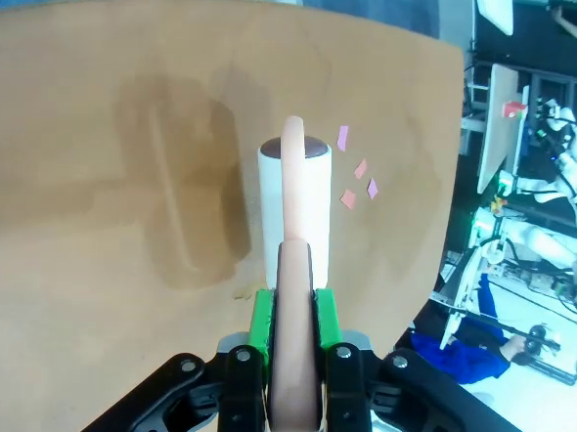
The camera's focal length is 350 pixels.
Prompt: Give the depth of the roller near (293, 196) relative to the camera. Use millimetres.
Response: 174mm

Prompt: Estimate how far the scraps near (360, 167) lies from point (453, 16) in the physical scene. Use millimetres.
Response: 3498mm

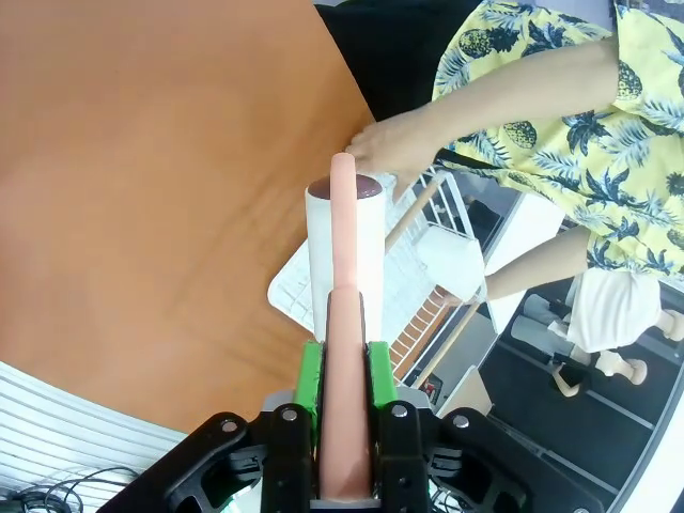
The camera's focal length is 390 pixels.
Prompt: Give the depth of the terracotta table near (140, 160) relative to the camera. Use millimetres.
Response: 373mm

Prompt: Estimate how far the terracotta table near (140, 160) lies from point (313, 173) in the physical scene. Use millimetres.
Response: 258mm

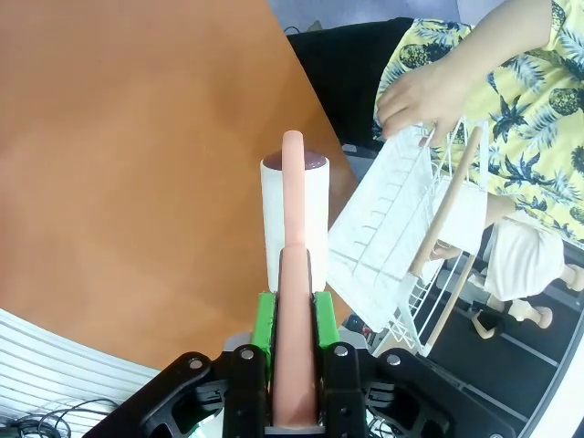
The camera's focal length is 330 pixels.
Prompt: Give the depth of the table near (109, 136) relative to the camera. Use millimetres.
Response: 363mm

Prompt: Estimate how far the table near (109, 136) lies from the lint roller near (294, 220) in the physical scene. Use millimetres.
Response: 314mm

